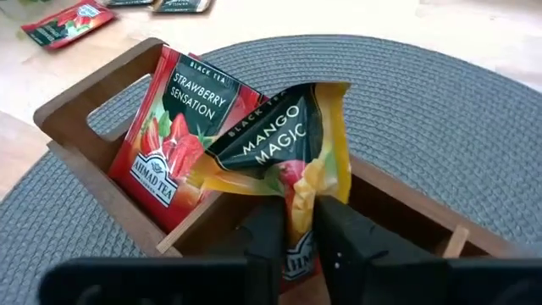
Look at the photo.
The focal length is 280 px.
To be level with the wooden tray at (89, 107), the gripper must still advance 28 millimeters.
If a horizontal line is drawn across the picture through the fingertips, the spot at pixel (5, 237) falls below it.
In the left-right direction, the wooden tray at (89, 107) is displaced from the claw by 94 millimeters left.
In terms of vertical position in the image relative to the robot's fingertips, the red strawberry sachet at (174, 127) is further up.
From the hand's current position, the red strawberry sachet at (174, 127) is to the left.
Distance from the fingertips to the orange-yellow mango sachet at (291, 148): 28 millimeters.
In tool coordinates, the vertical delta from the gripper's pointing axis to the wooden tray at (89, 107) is 32 millimeters up.
